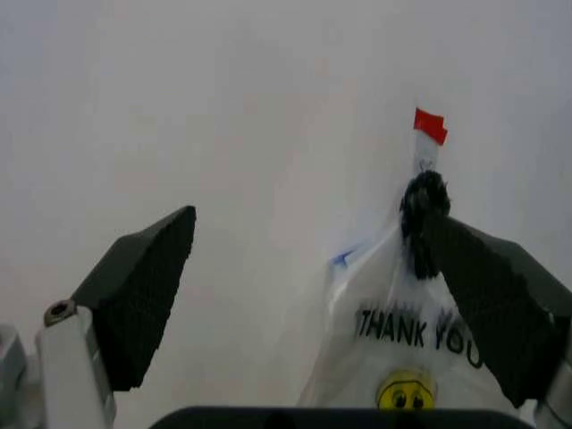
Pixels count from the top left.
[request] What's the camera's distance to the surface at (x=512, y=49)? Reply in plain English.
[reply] Maybe 473 mm.
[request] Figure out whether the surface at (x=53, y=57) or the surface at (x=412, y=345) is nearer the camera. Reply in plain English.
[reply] The surface at (x=53, y=57) is in front.
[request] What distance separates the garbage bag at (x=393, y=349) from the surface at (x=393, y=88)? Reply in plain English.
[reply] approx 296 mm
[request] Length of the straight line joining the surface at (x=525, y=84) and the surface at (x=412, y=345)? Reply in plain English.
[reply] The distance is about 378 mm.
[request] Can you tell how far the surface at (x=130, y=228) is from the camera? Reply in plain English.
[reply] Close to 395 mm.
